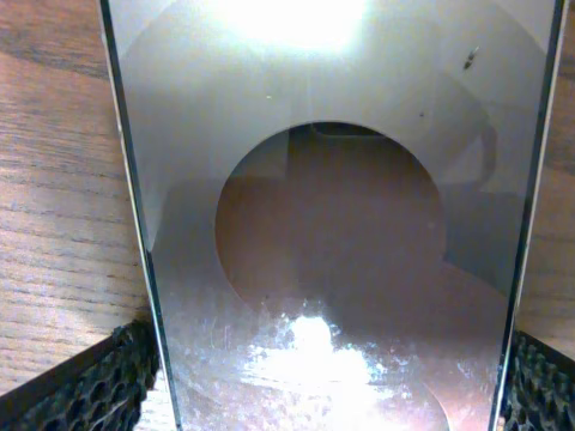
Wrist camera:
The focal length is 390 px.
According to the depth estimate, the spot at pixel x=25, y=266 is 10 centimetres from the camera.
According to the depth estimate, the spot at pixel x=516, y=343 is 8 centimetres from the camera.
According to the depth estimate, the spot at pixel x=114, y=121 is 8 centimetres from the camera.
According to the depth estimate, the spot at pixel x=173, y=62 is 7 centimetres from the camera.
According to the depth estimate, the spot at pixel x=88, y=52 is 8 centimetres from the camera.
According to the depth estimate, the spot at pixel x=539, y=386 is 7 centimetres from the camera.
